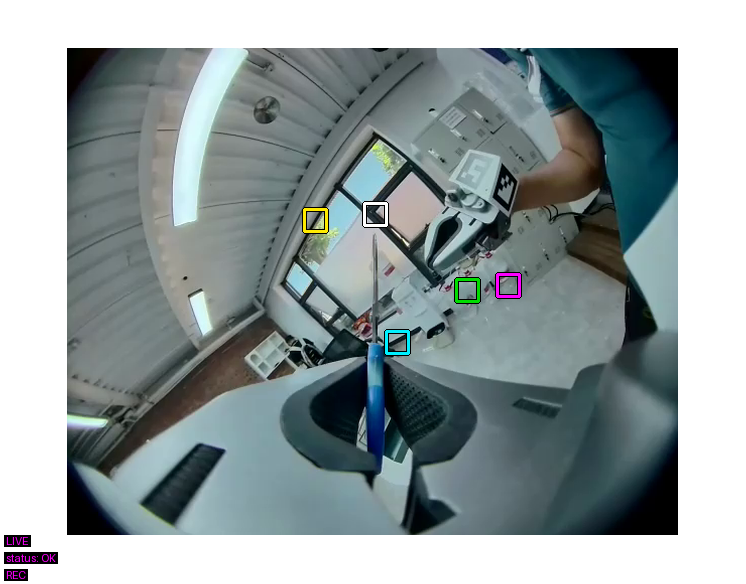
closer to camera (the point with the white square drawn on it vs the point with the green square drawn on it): The point with the green square drawn on it.
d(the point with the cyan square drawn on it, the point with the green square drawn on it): 1.73 meters.
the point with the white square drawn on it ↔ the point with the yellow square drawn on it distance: 1.21 meters.
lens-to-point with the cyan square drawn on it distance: 2.95 meters.
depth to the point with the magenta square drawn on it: 1.54 meters.
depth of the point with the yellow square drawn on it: 2.66 meters.
